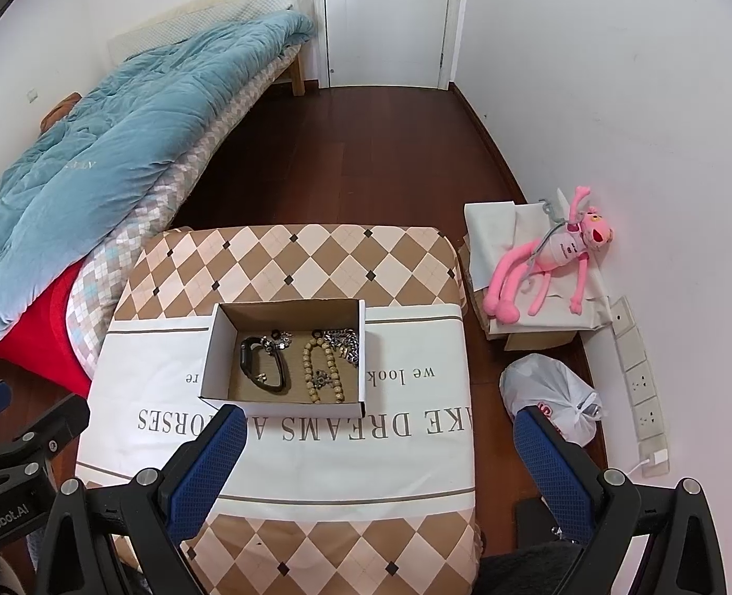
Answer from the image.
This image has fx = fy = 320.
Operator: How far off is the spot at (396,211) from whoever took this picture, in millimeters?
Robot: 1203 mm
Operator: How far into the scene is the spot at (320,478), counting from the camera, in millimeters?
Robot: 315 mm
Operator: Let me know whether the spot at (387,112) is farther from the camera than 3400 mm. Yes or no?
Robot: No
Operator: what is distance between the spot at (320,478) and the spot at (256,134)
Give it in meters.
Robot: 1.805 m
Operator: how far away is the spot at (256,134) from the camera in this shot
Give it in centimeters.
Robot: 159.5 cm
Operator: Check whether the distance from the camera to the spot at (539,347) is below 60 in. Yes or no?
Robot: Yes
